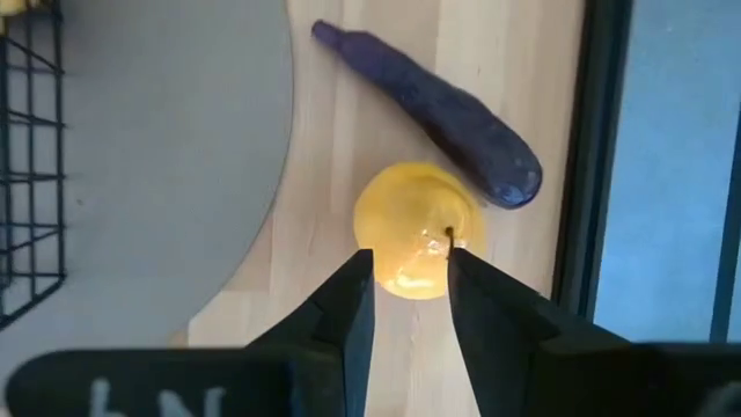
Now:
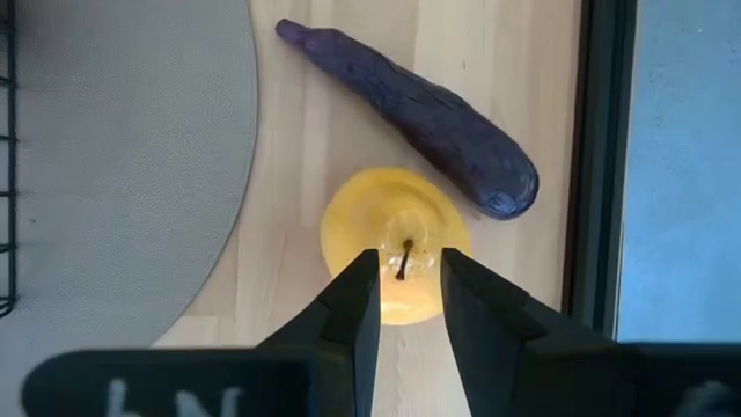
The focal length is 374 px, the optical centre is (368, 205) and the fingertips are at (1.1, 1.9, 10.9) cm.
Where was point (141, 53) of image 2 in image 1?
[183, 48]
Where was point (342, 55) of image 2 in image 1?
[374, 57]
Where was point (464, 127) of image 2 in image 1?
[482, 129]
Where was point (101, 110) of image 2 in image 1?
[144, 101]
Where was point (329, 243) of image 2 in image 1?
[362, 230]
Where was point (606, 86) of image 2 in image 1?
[601, 91]
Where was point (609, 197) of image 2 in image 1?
[599, 190]
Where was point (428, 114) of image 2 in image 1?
[451, 115]
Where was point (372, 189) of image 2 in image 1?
[405, 181]
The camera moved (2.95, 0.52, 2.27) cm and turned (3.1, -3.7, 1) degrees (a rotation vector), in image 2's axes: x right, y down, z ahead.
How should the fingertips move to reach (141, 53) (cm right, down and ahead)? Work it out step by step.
Match in image 1: (183, 48)
Lens distortion: small
Without the rotation = (183, 48) rotated by (-3.1, 3.7, -1) degrees = (213, 78)
Disparity in x = 213 − 141 = 72 px
Pixels from centre = 213 − 368 = -155 px
Depth = (focal length × move right − pixels from centre × move ahead) ÷ disparity = (374 × 2.95 − (-155) × 2.27) ÷ 72 = (1103.3 − (-351.85)) ÷ 72 = 1455.15 ÷ 72 = 20.2 cm
Right of the camera ≈ -12.5 cm
Down from the camera ≈ -8.3 cm
From the fingertips = (right, down, depth) − fingertips = (-12.5, -8.3, 20.2) − (1.1, 1.9, 10.9) = (-13.6, -10.2, 9.3) cm
Between the fingers? no
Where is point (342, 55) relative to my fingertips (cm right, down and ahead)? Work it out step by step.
Match in image 1: (374, 57)
Lens distortion: small
Without the rotation = (374, 57) rotated by (-3.1, 3.7, -1) degrees = (395, 79)
Disparity in x = 395 − 342 = 53 px
Pixels from centre = 395 − 368 = 27 px
Depth = (focal length × move right − pixels from centre × move ahead) ÷ disparity = (374 × 2.95 − 27 × 2.27) ÷ 53 = (1103.3 − 61.29) ÷ 53 = 1042.01 ÷ 53 = 19.7 cm
Right of the camera = (x − centre x) × depth ÷ focal length = (342 − 368) × 19.7 ÷ 374 = -1.4 cm
Down from the camera = (y − centre y) × depth ÷ focal length = (55 − 205) × 19.7 ÷ 374 = -7.9 cm
From the fingertips = (right, down, depth) − fingertips = (-1.4, -7.9, 19.7) − (1.1, 1.9, 10.9) = (-2.5, -9.8, 8.8) cm
Between the fingers? no
